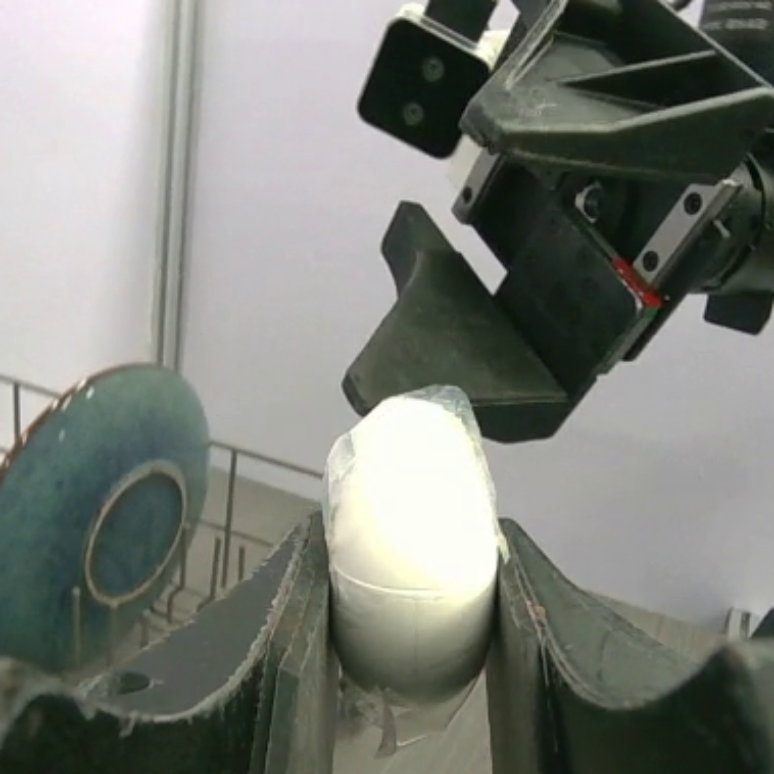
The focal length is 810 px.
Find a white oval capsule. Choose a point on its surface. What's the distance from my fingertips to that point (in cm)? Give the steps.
Where the fingertips would meet: pixel (413, 536), depth ≈ 14.9 cm
White oval capsule: pixel (413, 515), depth ≈ 11.3 cm
Ahead = object depth − fingertip depth = 11.3 − 14.9 = -3.6 cm
Right of the fingertips ≈ 0.1 cm
Down from the fingertips ≈ -0.7 cm
Distance = √(ahead² + right² + down²) = √((-3.6)² + 0.1² + (-0.7)²) = 3.7 cm
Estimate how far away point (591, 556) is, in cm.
84.0
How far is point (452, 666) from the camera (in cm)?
11.3
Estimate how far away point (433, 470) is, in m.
0.117
